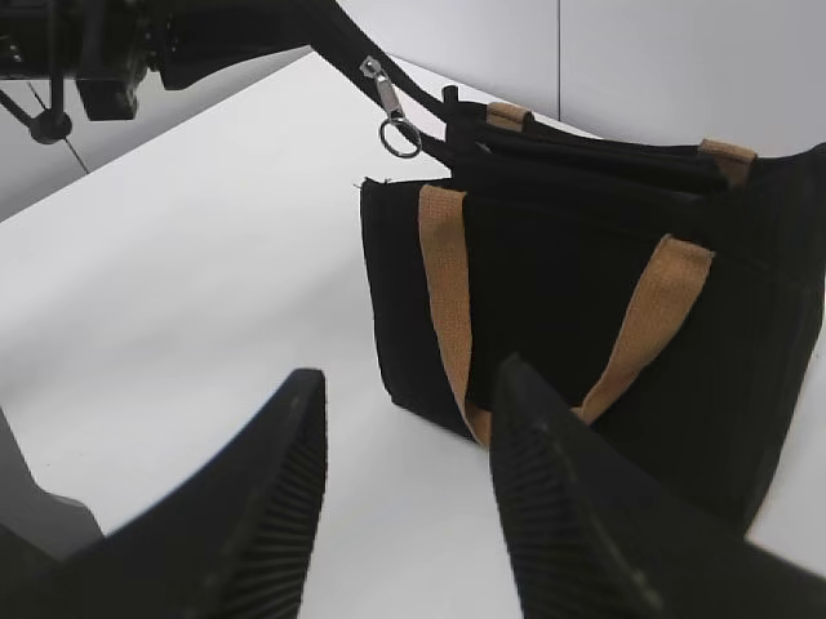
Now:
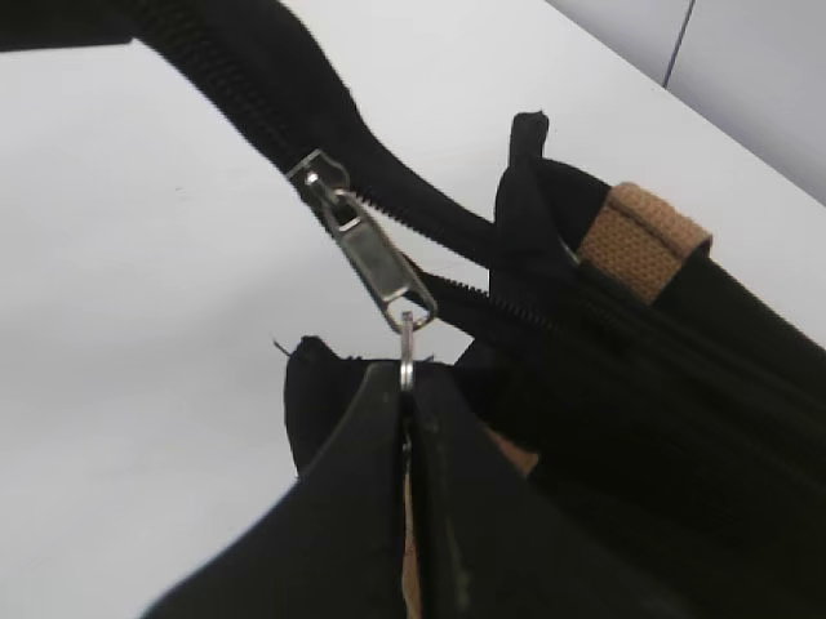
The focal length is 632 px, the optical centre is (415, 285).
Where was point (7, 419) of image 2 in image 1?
[181, 373]
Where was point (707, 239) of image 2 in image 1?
[528, 112]
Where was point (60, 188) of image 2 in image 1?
[182, 253]
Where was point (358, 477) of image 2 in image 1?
on the gripper
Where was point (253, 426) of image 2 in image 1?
[337, 343]
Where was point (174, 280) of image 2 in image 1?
[269, 283]
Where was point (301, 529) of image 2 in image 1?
on the gripper
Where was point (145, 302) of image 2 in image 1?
[253, 298]
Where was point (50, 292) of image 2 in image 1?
[191, 306]
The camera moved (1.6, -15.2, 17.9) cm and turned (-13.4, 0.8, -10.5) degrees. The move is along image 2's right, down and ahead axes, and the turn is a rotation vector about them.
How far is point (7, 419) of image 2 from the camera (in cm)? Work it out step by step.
Same point in image 1: (181, 373)
Lens distortion: small
With the camera's turn undone = (181, 373) rotated by (13.4, -0.8, 10.5) degrees = (172, 180)
Parallax in y = 180 - 419 = -239 px
Pixels from centre = 180 - 285 = -105 px
Depth = (focal length * move down - pixels from centre * move ahead) / parallax = (632 * (-15.2) - (-105) * 17.9) / (-239) = (-9606.4 - (-1879.5)) / (-239) = -7726.9 / (-239) = 32.3 cm
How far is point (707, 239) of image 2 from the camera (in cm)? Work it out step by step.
Same point in image 1: (528, 112)
Lens distortion: small
With the camera's turn undone = (528, 112) rotated by (13.4, -0.8, 10.5) degrees = (576, -33)
Parallax in y = -33 - 239 = -272 px
Pixels from centre = -33 - 285 = -318 px
Depth = (focal length * move down - pixels from centre * move ahead) / parallax = (632 * (-15.2) - (-318) * 17.9) / (-272) = (-9606.4 - (-5692.2)) / (-272) = -3914.2 / (-272) = 14.4 cm
